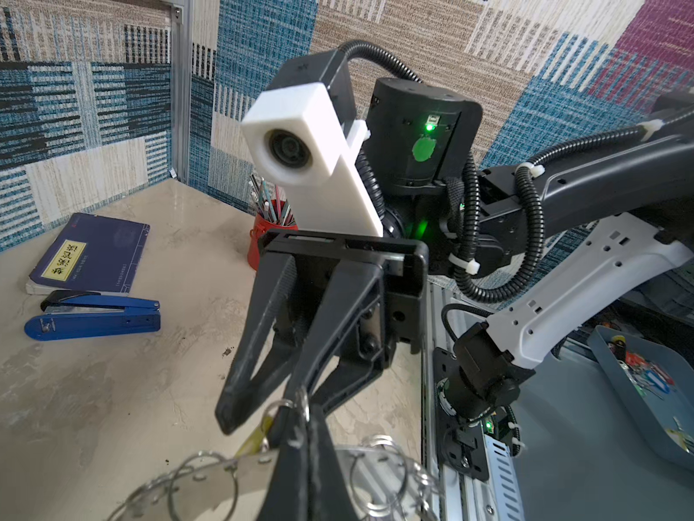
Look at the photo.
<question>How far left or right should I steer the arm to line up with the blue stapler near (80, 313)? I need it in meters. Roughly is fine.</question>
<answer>0.30 m to the left</answer>
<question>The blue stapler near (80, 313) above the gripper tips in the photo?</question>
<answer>yes</answer>
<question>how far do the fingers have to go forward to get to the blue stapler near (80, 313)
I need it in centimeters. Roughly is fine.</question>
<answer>26 cm</answer>
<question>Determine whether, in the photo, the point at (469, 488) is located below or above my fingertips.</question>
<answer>below</answer>
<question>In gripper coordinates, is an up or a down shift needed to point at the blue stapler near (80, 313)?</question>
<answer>down</answer>
